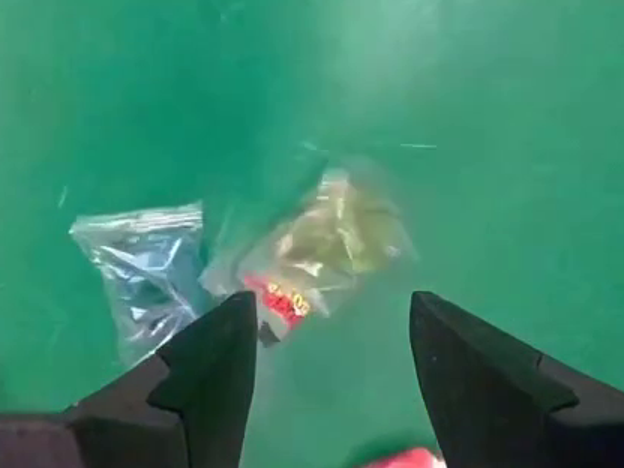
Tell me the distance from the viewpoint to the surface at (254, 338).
0.097 meters
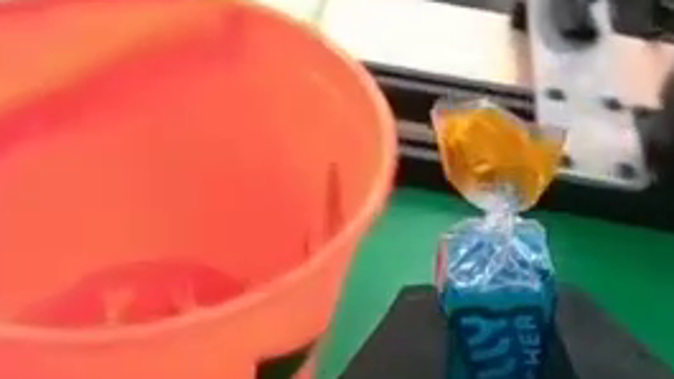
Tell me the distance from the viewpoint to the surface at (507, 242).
0.101 meters
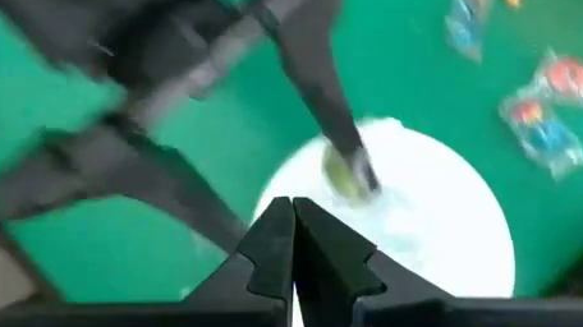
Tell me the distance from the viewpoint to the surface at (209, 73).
0.162 meters
